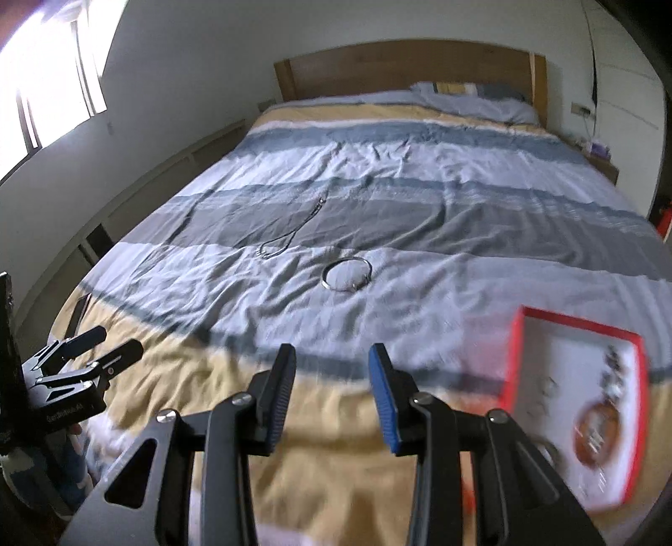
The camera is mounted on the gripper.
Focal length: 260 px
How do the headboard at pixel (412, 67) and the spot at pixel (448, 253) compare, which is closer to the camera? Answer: The spot at pixel (448, 253) is closest.
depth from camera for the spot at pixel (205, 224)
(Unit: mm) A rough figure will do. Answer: Around 559mm.
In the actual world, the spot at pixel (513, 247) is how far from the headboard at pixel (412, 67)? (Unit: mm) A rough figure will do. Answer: Around 1512mm, point to point.
